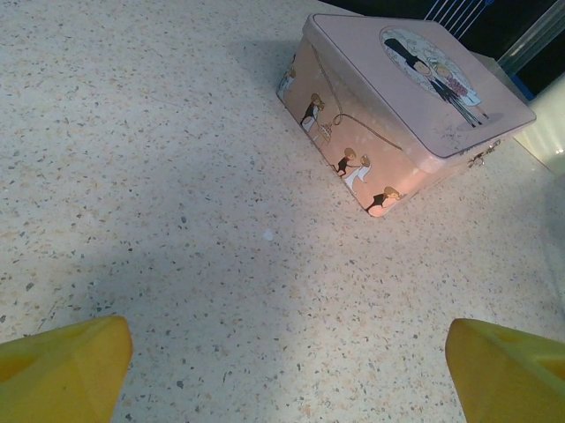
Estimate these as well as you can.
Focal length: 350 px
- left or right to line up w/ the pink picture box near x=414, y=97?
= right
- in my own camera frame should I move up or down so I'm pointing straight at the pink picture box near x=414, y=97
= up
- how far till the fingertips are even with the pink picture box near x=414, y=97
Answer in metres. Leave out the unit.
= 0.240
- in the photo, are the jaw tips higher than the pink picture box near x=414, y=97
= no
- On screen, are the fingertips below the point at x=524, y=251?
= yes
